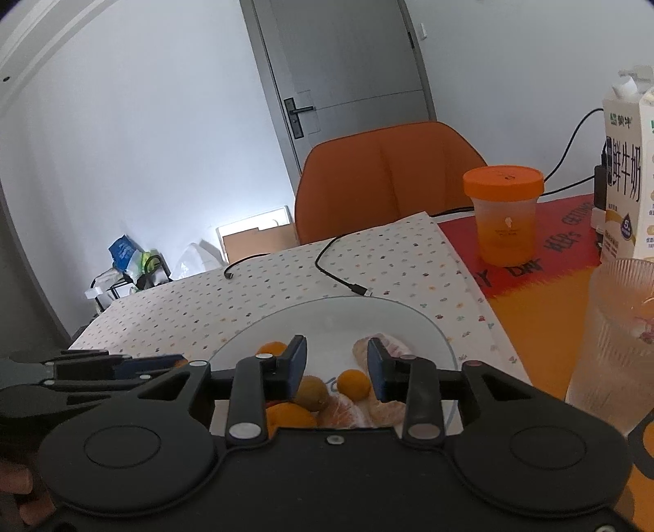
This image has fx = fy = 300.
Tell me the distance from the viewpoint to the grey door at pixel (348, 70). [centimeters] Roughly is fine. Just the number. 138
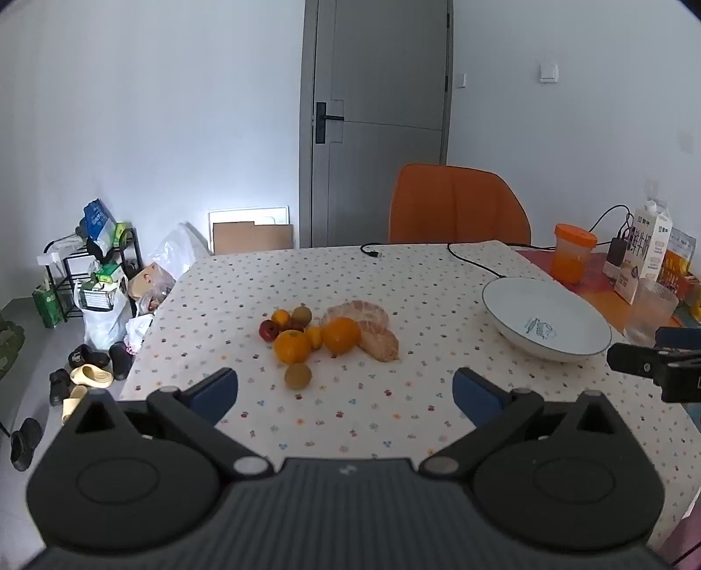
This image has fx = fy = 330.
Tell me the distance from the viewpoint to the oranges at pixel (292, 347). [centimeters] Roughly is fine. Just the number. 34
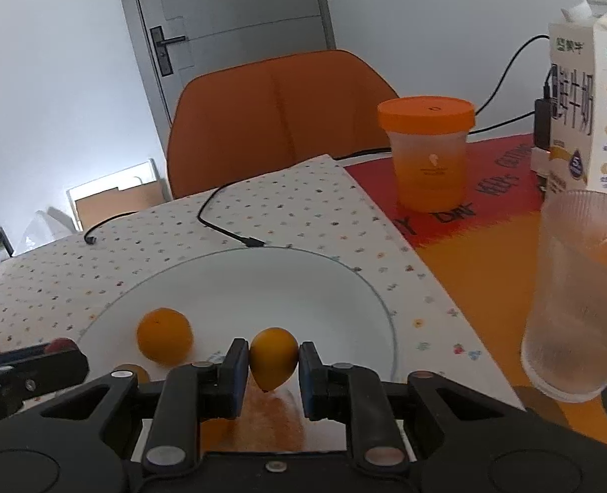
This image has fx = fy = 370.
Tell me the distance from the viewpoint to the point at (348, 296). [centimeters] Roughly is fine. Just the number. 23
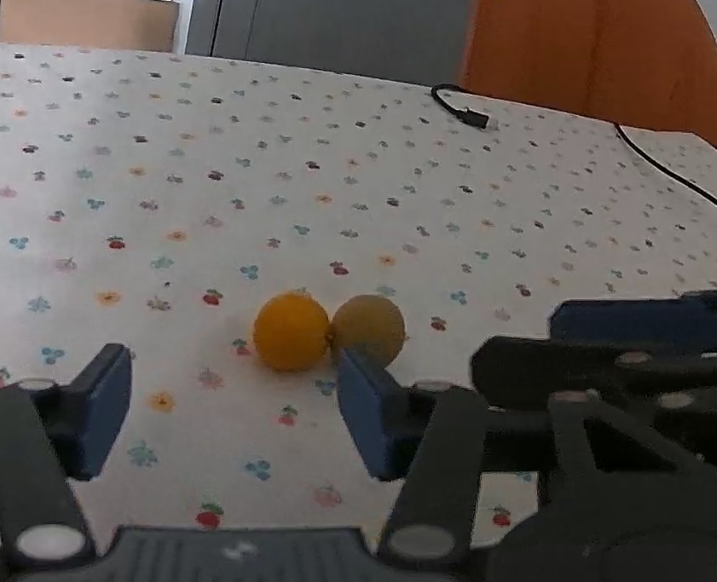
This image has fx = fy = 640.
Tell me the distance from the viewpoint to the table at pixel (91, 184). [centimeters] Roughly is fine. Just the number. 25
